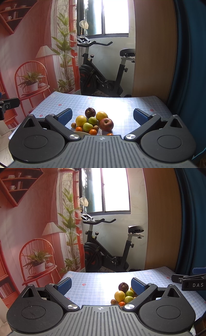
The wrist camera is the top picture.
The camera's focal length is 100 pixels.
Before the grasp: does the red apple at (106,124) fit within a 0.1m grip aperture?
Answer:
yes
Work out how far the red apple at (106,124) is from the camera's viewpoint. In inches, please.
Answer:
15.8in
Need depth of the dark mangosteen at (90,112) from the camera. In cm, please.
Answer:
48.6cm
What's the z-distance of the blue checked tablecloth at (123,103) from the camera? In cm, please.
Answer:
63.2cm
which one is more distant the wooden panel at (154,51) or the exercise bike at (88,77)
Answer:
the exercise bike
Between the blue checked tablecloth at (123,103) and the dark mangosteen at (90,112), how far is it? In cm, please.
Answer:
25.3cm
